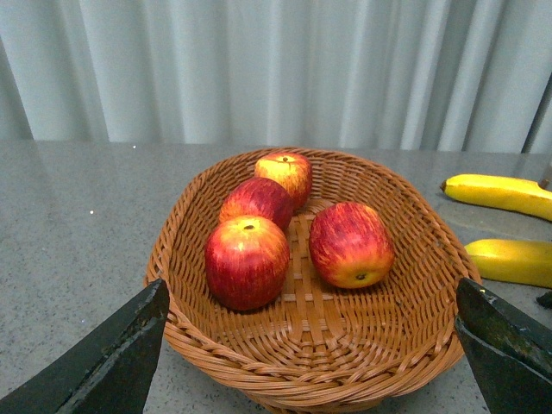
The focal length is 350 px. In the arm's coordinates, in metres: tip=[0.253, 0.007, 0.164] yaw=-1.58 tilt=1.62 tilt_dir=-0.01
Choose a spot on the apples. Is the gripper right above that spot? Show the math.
Apples: at (247, 261)
Where the gripper would land: below the picture
Offset right in the picture ≈ -0.027 m
Offset up in the picture ≈ 0.125 m
Picture right, in the arm's axes = (cos(yaw), sin(yaw)) = (cos(-1.58), sin(-1.58)) = (-0.009, -1.000)
Picture up, in the arm's axes = (-sin(yaw), cos(yaw)) = (1.000, -0.009)
Move = offset right * picture right + offset up * picture up = -0.027 * (-0.009, -1.000) + 0.125 * (1.000, -0.009) = (0.125, 0.026) m
Goal = tip + move = (0.253, 0.007) + (0.125, 0.026) = (0.378, 0.033) m
Distance to move = sqrt(0.125^2 + 0.026^2) = 0.128 m
Lined up (within 0.02 m)? 0.128 >= 0.02, so no
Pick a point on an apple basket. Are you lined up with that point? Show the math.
Apple basket: at (414, 363)
Where the gripper would land: below the picture
Offset right in the picture ≈ 0.064 m
Offset up in the picture ≈ 0.039 m
Picture right, in the arm's axes = (cos(yaw), sin(yaw)) = (cos(-1.58), sin(-1.58)) = (-0.009, -1.000)
Picture up, in the arm's axes = (-sin(yaw), cos(yaw)) = (1.000, -0.009)
Move = offset right * picture right + offset up * picture up = 0.064 * (-0.009, -1.000) + 0.039 * (1.000, -0.009) = (0.038, -0.064) m
Goal = tip + move = (0.253, 0.007) + (0.038, -0.064) = (0.291, -0.057) m
Distance to move = sqrt(0.038^2 + (-0.064)^2) = 0.074 m
Lined up (within 0.02 m)? 0.074 >= 0.02, so no
